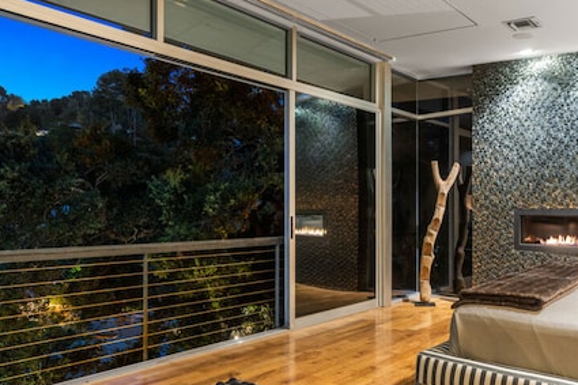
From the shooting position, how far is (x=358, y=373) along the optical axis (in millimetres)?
3314

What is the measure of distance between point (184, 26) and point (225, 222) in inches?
127

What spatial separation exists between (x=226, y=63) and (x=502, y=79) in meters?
3.24

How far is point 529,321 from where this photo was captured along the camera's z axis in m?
2.34

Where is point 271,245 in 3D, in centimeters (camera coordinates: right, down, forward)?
(-16, 51, 488)

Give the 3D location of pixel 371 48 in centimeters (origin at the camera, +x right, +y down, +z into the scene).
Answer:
(88, -151, 528)

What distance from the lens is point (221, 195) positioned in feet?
21.7

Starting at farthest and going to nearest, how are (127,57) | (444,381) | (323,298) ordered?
(127,57) → (323,298) → (444,381)

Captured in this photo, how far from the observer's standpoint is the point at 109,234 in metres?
6.20

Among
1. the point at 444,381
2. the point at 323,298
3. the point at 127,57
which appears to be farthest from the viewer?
the point at 127,57

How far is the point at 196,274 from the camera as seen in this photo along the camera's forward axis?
669cm

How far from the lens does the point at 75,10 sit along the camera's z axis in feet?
10.7

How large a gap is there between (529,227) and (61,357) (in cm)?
534

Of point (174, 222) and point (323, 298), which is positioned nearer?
point (323, 298)

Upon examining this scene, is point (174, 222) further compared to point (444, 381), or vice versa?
point (174, 222)

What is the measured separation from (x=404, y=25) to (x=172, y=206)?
3.68 metres

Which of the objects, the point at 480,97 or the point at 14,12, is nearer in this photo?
the point at 14,12

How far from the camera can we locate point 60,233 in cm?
579

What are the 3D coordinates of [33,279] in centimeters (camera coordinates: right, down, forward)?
(-263, 91, 552)

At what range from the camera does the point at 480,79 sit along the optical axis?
5.67 meters

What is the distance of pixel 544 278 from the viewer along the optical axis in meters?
3.07

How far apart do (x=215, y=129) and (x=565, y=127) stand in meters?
4.20

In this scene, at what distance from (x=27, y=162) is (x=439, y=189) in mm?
4474
